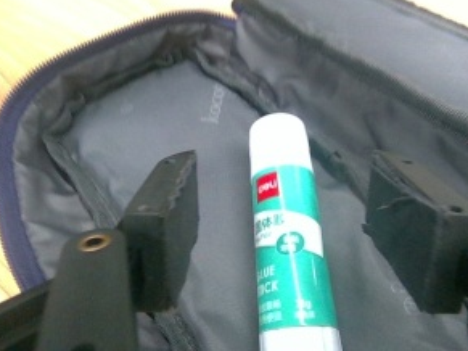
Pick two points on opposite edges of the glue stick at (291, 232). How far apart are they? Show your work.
True size ≈ 2.3 cm
Opposite edges: (255, 234), (320, 231)
Apparent size = √((320 - 255)² + (234 - 231)²) = 65 px
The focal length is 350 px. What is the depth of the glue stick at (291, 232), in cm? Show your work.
Depth = focal length × true size / apparent size = 350 × 2.3 / 65 = 12.4 cm
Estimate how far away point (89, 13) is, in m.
0.26
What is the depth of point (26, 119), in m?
0.16
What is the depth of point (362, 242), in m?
0.14
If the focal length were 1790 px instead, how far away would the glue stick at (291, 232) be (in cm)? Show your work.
Depth = focal length × true size / apparent size = 1790 × 2.3 / 65 = 63.3 cm
